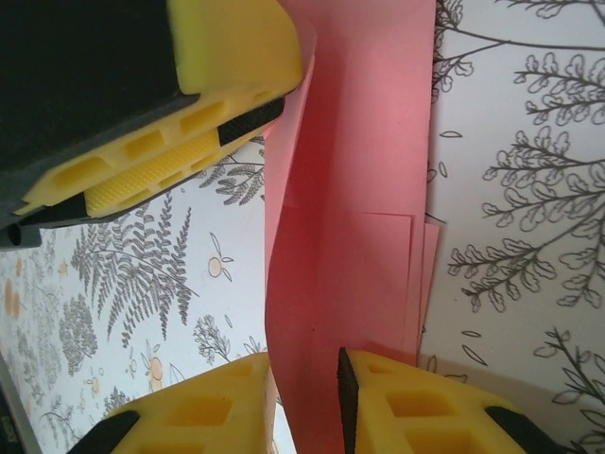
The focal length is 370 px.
[request] depth of the paper near 350,218
Measure in centimetres.
[reply] ~10 cm
[request] What's the depth of the surface at 302,298 in this frame in centimetres?
[reply] ~10 cm
[request] how far away is the surface at 66,240 from the camera in this shot
Measure in centimetres.
[reply] ~27 cm
[request] Please compute the straight-line distance between the paper near 350,218 and the surface at 363,422. Measure in centimetres.
[reply] ~5 cm
[request] Tell me if the surface at 485,228 is nearer to the camera than 4.3 cm. Reply YES or NO.
[reply] NO
